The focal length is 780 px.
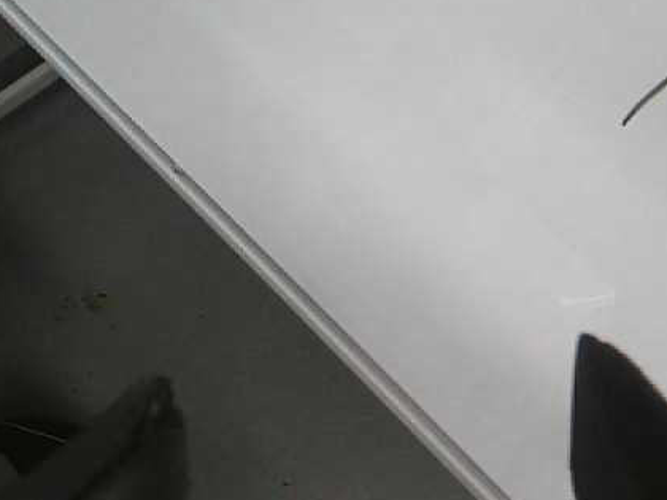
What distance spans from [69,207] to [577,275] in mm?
1019

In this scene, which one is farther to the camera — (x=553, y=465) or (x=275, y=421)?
(x=275, y=421)

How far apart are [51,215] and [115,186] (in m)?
0.102

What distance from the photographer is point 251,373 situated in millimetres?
1143

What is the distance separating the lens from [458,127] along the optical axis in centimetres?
36.4

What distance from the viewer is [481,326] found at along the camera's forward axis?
39.9 centimetres

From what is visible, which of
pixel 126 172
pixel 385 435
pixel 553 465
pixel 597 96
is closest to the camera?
pixel 597 96

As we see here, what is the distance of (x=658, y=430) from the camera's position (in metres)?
0.090

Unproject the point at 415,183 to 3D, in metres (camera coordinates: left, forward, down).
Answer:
(-0.041, 0.393, -0.034)

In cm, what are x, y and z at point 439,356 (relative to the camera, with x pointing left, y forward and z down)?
(-5.7, 42.5, 5.8)

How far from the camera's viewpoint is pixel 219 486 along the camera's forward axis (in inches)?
43.01

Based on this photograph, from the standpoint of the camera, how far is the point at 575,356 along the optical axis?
0.369 m

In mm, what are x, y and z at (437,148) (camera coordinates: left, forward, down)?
(-51, 376, -49)

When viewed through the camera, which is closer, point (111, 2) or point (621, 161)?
point (621, 161)

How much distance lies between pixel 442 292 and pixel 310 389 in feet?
2.467

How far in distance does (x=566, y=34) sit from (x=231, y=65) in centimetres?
20.3

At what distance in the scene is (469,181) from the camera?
1.219 feet

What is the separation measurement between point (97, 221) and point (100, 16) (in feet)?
2.484

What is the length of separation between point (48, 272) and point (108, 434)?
1169 mm

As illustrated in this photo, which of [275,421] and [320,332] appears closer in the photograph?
[320,332]

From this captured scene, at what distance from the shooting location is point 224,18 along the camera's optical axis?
0.437 m

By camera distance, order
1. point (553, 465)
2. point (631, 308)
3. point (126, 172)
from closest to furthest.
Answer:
1. point (631, 308)
2. point (553, 465)
3. point (126, 172)

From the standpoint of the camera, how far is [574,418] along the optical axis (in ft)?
0.385
